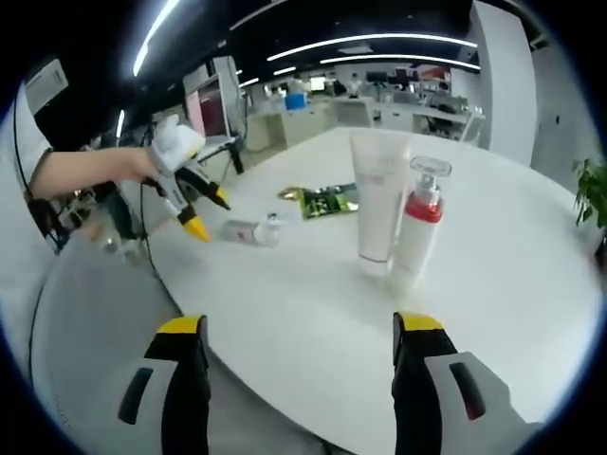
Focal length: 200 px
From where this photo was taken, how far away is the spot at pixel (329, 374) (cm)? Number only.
17
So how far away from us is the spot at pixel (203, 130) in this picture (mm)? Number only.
681
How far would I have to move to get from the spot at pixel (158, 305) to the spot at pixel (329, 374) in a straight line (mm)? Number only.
295
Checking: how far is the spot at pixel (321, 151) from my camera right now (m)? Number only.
0.75
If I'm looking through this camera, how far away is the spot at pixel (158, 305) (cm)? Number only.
27
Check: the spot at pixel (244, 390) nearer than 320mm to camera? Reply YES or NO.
YES
